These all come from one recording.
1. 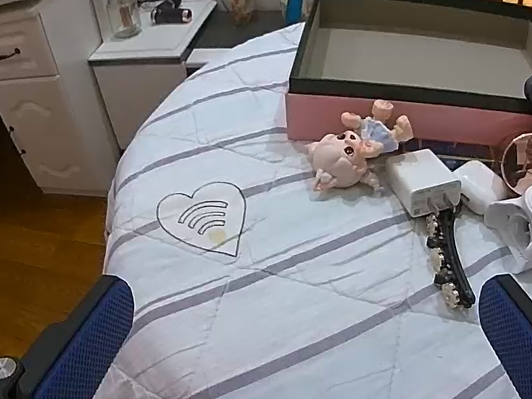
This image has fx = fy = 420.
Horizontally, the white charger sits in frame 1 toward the right.
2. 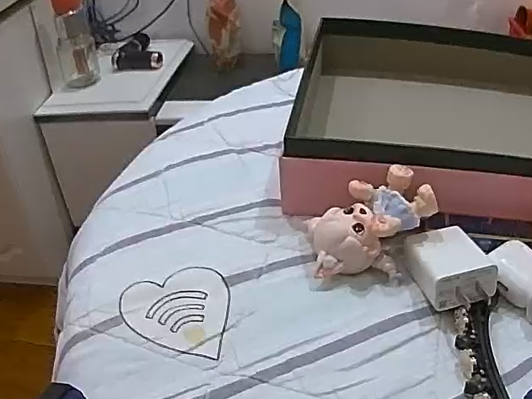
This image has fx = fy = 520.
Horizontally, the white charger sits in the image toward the right.
